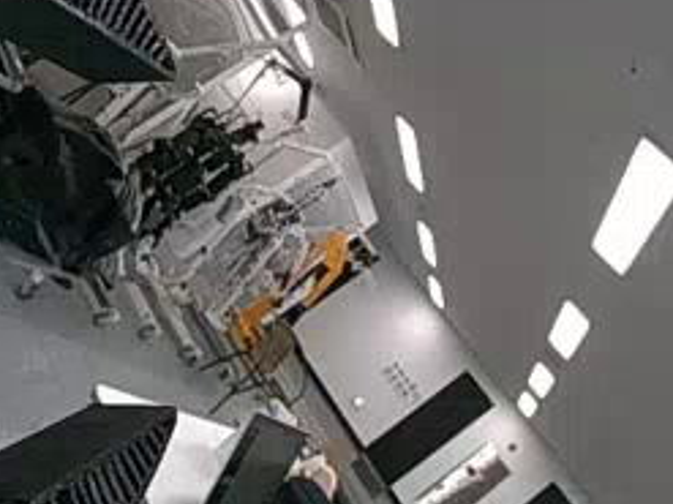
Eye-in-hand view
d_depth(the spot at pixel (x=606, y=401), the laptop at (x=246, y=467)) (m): 4.18
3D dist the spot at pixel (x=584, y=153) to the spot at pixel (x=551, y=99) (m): 0.36
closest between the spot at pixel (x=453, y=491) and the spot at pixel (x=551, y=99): spot at pixel (x=551, y=99)
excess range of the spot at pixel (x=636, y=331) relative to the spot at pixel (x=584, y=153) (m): 0.73
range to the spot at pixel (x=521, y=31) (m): 3.04
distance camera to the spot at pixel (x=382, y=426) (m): 8.16
